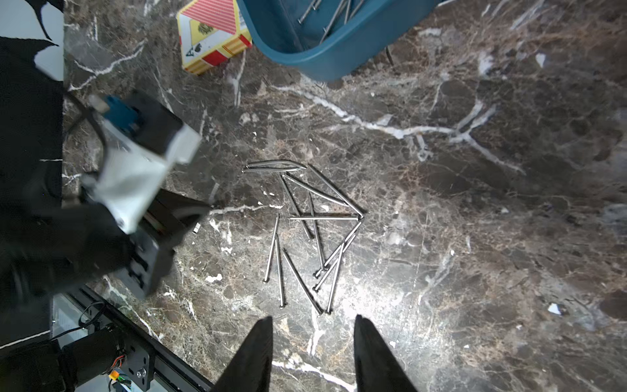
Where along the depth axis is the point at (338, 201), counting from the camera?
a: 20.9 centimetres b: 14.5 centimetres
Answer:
a
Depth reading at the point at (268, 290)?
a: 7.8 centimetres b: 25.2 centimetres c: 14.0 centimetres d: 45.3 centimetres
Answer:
b
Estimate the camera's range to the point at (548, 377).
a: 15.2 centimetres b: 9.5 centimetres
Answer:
a
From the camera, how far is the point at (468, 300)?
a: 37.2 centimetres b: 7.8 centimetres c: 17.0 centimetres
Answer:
c
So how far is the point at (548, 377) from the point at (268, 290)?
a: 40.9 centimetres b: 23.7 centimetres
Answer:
b
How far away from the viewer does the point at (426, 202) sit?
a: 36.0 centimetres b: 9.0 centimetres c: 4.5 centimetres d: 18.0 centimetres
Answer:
d
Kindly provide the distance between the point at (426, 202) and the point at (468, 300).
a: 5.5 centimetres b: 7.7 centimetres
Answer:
b
